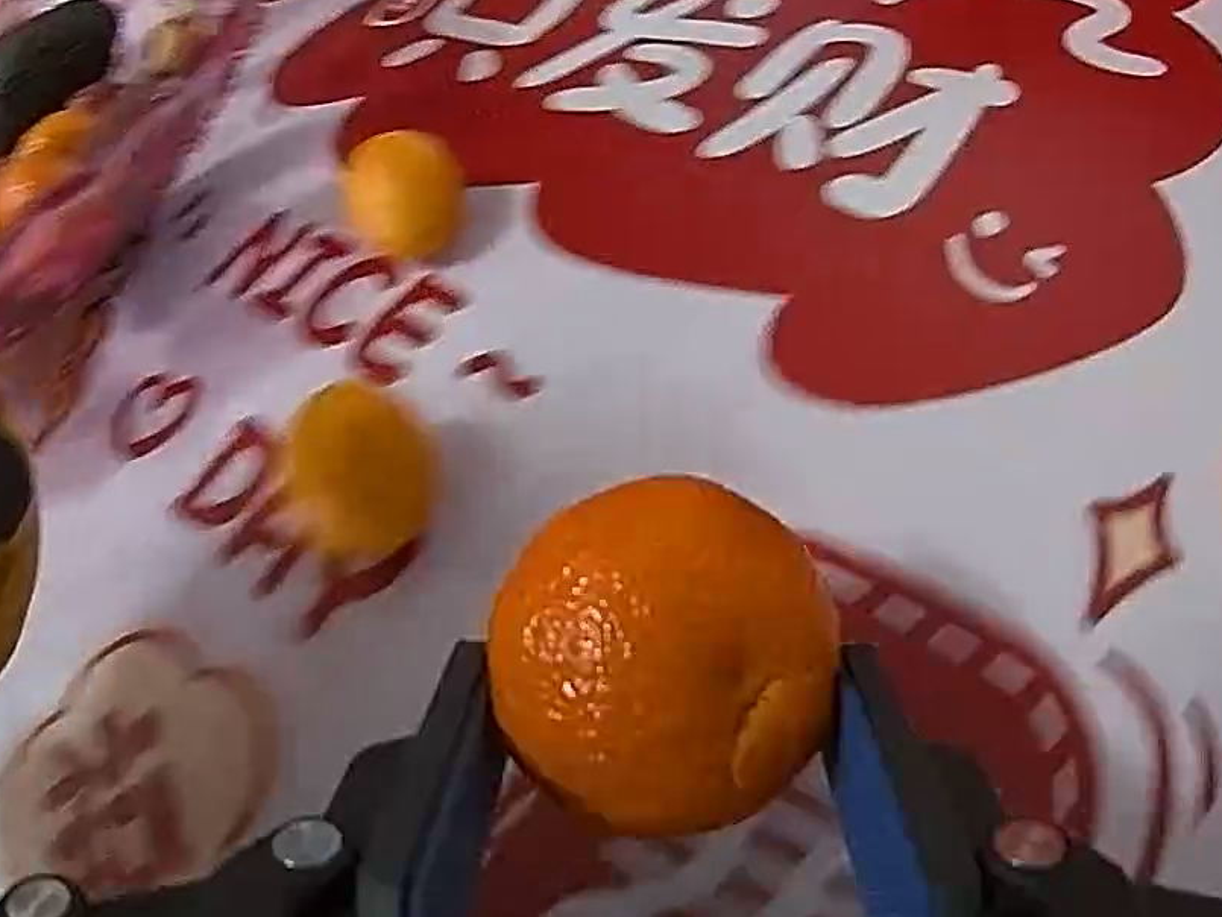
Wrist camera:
### How much jaw opening does the orange at x=664, y=623 require (cm)?
The breadth of the orange at x=664, y=623 is about 4.1 cm.

### Which is closest to the camera between the dark avocado and the orange at x=664, y=623?
Measured from the camera, the closer of the dark avocado and the orange at x=664, y=623 is the orange.

